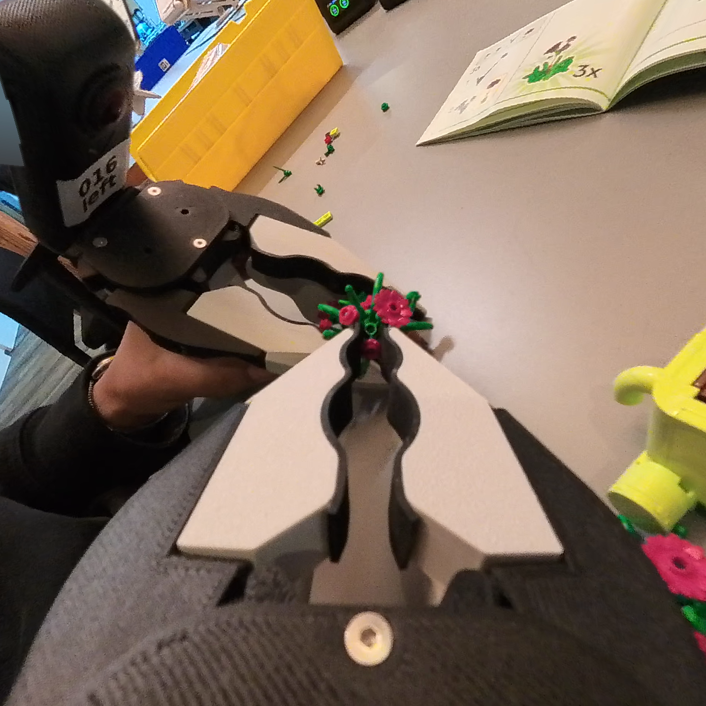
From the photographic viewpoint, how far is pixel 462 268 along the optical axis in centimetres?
21.5

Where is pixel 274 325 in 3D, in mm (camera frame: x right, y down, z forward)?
(-35, -12, 182)

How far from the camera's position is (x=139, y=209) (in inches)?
7.91

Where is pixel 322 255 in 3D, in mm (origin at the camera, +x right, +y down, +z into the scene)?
(-15, -50, 206)

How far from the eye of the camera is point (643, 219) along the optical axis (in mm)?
166

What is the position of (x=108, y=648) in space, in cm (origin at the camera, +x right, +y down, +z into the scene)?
(-3.2, 3.9, 5.3)

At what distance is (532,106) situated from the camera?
0.764ft

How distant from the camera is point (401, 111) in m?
0.36

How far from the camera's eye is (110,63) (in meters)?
0.14

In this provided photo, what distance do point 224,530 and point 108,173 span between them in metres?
0.18

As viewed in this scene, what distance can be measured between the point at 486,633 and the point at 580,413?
0.12 m

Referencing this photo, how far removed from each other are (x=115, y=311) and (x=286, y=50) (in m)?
0.46

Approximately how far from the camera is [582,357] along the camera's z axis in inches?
5.95

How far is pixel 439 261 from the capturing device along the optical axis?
0.749 feet

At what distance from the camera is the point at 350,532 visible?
172mm

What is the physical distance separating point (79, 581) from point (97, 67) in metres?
0.15
